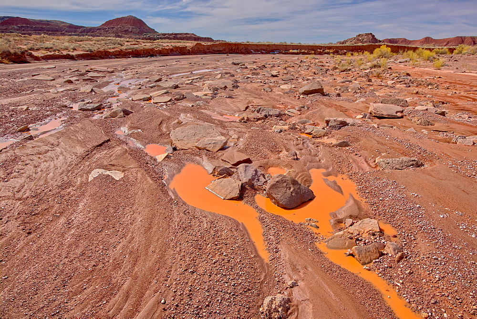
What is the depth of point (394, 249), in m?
3.58
